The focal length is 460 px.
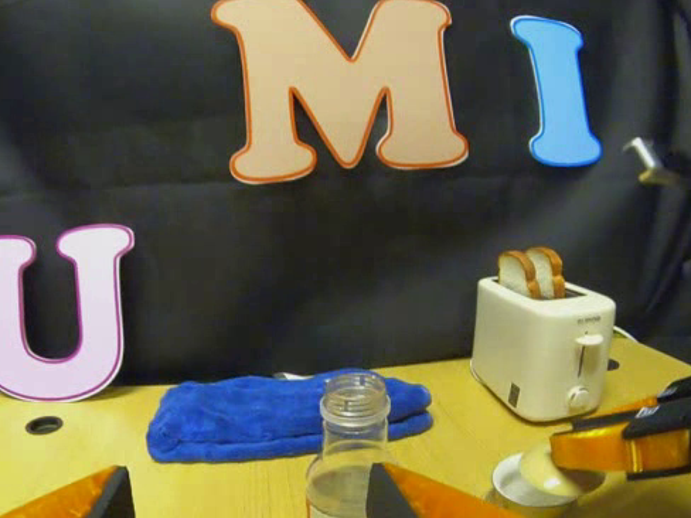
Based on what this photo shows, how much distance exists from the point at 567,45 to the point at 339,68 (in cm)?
43.6

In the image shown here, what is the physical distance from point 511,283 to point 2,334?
71.8 cm

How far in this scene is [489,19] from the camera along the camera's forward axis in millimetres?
634

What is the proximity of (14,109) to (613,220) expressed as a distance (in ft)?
3.230

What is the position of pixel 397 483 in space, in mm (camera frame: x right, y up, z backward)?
(20, -78, -126)

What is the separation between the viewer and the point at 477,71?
641 mm

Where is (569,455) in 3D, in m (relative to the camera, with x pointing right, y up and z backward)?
(0.169, -0.152, -0.268)

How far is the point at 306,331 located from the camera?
659 mm

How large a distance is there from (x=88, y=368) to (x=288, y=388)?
285mm

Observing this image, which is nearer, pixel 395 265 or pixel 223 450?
pixel 223 450

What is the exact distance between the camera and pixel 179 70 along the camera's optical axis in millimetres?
537

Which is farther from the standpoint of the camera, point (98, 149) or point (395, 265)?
point (395, 265)

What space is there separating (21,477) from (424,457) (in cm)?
42.9

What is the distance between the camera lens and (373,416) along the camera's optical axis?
0.694 feet

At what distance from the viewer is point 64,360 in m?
0.534

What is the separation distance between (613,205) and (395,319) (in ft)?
1.513

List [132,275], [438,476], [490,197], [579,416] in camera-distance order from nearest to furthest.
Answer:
[438,476] → [579,416] → [132,275] → [490,197]

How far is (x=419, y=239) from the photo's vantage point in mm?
663

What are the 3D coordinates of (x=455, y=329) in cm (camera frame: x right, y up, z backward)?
(18.1, -12.5, -71.3)

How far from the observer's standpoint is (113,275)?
0.560 m

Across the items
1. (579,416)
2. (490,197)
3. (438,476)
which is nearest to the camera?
(438,476)

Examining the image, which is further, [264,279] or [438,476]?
[264,279]

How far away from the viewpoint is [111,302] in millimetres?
559
